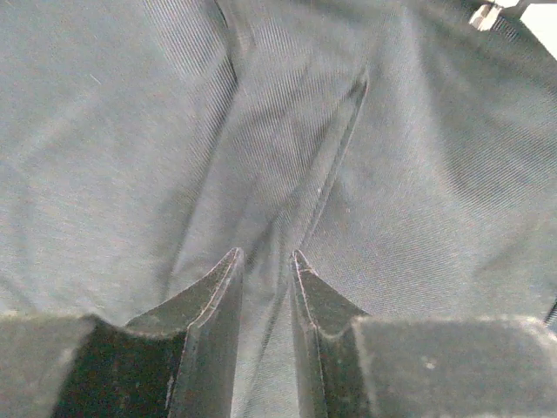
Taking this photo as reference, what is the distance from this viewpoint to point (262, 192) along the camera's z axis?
0.529ft

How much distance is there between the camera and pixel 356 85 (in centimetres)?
15.9

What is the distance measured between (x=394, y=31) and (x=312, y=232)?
0.102m

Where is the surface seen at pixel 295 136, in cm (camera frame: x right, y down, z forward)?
(0.7, -3.5, 15.7)

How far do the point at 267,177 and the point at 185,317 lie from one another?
94 millimetres

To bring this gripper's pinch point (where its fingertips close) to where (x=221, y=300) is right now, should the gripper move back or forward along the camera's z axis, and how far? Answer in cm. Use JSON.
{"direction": "back", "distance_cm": 5.5}

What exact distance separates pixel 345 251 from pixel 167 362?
133 mm

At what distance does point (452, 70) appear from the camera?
0.172 metres

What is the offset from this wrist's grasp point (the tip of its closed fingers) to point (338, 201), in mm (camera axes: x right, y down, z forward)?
(34, -24, 13)

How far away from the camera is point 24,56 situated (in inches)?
5.77

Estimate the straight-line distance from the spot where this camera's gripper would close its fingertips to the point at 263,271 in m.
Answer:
0.024

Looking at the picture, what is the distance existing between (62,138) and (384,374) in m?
0.177

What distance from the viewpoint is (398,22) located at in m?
0.157

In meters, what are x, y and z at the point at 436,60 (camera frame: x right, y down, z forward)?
(0.078, -0.076, 0.169)

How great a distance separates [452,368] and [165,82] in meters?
0.156

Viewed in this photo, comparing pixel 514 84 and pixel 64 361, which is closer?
pixel 64 361

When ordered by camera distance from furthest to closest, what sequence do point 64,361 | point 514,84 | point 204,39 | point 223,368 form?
point 514,84 > point 204,39 > point 223,368 > point 64,361

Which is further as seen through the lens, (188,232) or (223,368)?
(188,232)

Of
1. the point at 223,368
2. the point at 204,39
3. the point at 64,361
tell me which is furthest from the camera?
the point at 204,39

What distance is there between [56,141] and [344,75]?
0.139m

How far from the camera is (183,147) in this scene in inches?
6.26

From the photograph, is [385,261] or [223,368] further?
[385,261]

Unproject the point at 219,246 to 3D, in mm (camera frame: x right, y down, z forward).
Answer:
(-30, 16, 168)

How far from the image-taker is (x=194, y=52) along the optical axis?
14.6cm

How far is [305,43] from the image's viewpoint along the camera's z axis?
0.506 feet

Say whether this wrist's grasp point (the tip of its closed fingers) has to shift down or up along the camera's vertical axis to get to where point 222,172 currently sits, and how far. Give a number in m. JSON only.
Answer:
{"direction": "up", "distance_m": 0.038}

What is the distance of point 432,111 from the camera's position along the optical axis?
17.3 cm
